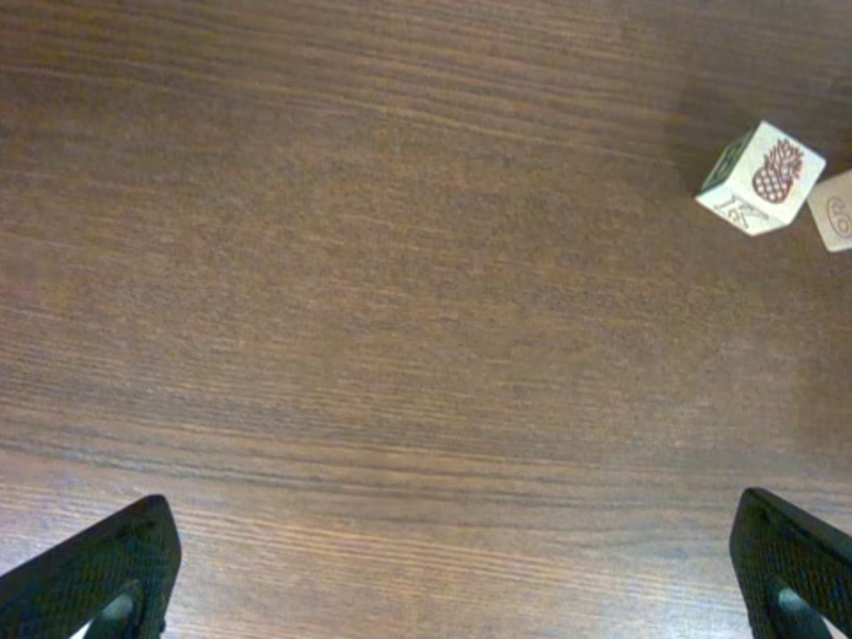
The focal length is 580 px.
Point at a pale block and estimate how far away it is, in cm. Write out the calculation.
Pixel: (760, 183)
Edge pixels: (733, 225), (788, 138)
Apparent size = √((788 − 733)² + (225 − 138)²) = 103 px
Real size ≈ 3.9 cm
Distance from the camera = focal length × real size ÷ apparent size = 580 × 3.9 ÷ 103 = 22.0 cm
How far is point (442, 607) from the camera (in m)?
0.24
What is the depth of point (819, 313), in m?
0.25
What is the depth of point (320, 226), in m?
0.25
